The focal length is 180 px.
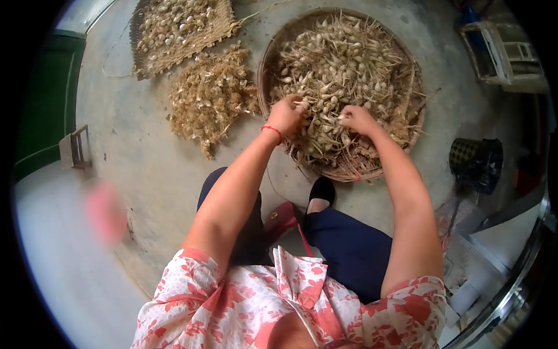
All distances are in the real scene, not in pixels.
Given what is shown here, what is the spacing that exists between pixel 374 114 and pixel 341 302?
1.810ft

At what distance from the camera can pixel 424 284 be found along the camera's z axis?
137 millimetres

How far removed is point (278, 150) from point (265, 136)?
0.813 ft

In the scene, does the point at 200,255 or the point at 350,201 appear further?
the point at 350,201

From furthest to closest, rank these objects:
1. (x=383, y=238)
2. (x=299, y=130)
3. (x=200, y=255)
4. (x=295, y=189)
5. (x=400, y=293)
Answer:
(x=295, y=189), (x=299, y=130), (x=383, y=238), (x=200, y=255), (x=400, y=293)

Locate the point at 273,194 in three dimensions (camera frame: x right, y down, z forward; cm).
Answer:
(-4.8, 7.3, 60.9)

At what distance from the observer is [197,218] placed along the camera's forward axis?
0.264 metres

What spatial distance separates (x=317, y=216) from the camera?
54.6 cm

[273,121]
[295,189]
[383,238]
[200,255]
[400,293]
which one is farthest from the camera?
[295,189]

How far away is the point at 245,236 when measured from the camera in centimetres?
42.3

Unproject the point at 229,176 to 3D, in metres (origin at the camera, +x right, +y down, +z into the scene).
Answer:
(-0.100, 0.007, 0.298)

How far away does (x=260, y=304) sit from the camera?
0.577ft

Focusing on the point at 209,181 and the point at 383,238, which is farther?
the point at 209,181

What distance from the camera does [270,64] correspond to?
0.490 m

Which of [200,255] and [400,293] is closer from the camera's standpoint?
[400,293]

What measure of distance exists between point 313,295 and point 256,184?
8.50 inches

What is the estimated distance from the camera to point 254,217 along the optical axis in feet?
1.437

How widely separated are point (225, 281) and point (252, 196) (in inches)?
6.18

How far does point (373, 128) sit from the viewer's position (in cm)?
38.4

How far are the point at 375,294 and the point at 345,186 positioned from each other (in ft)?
1.500

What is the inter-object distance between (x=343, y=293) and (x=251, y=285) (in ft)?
0.437

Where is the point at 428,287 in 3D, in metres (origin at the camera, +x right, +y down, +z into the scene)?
(0.168, 0.136, 0.129)

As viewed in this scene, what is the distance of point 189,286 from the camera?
0.160 m
